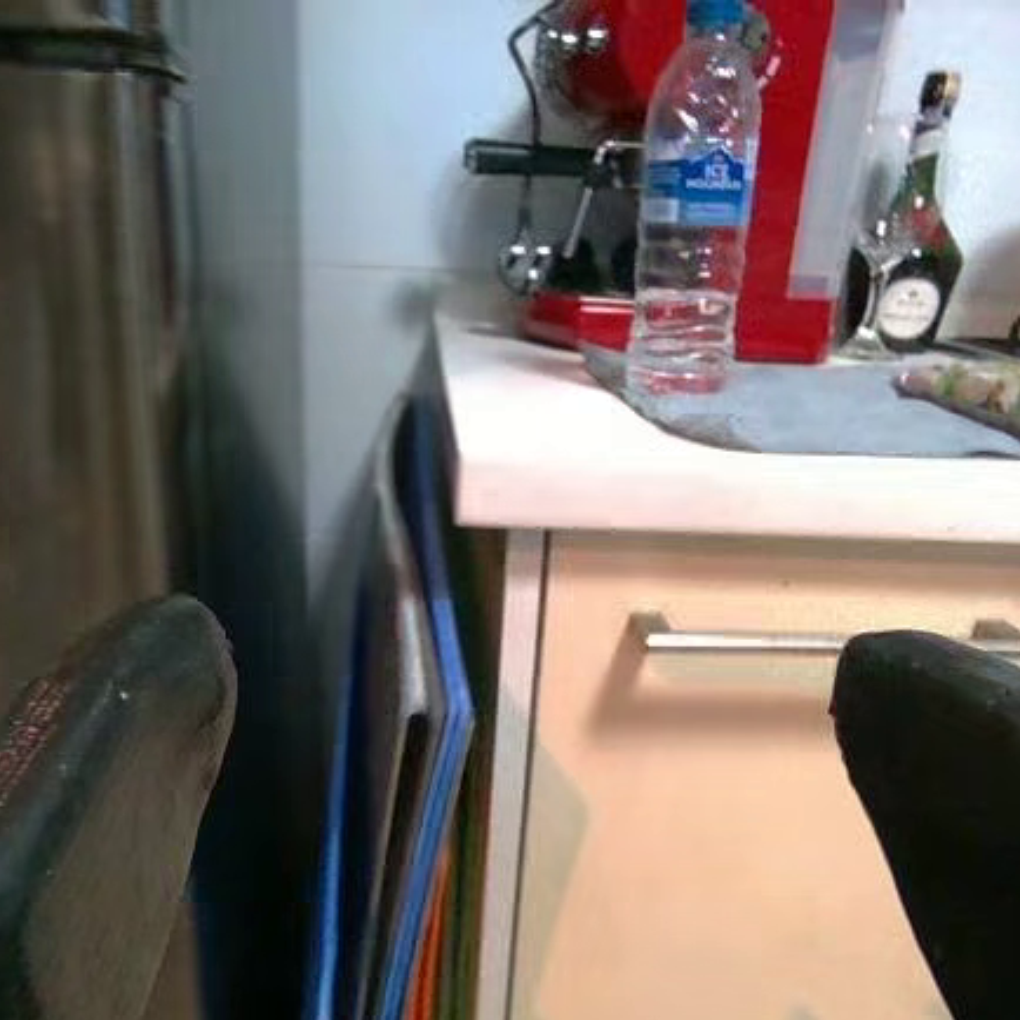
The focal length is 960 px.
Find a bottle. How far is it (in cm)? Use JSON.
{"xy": [703, 111], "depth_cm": 50.1}
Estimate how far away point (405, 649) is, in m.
0.42
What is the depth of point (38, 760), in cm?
6.7
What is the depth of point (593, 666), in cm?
47.6
